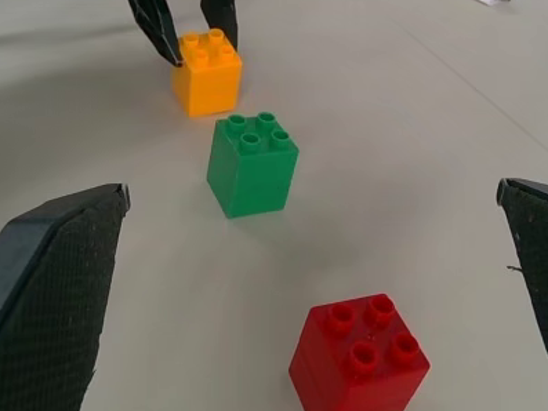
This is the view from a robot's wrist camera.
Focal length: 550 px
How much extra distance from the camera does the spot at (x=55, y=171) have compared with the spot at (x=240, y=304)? 4.2cm
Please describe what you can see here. I see an orange, a green and a red toy brick spread over a plain light surface, with two black gripper fingers at the sides and another pair of dark tips by the orange brick.
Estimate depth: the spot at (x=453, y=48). 50.8cm
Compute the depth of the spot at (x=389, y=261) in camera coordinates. 26.8cm
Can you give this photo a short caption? Three colorful toy bricks on a pale surface, seen between dark gripper fingers.
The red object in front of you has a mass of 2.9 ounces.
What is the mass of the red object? 2.9 ounces
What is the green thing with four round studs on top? It is a toy building brick.
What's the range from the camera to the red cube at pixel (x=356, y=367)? 17.3cm
